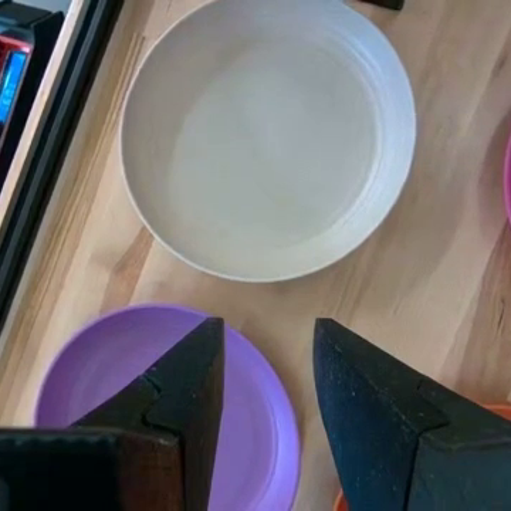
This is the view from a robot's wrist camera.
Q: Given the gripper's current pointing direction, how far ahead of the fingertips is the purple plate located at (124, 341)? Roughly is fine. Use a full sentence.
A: Moving straight along its axis, the tool tip reaches the level of the purple plate after 8 inches.
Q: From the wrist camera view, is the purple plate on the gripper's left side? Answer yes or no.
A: yes
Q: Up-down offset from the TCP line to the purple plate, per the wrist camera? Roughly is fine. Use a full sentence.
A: The TCP, moving up or down in the tool frame to center on the purple plate, needs to go 5 inches down.
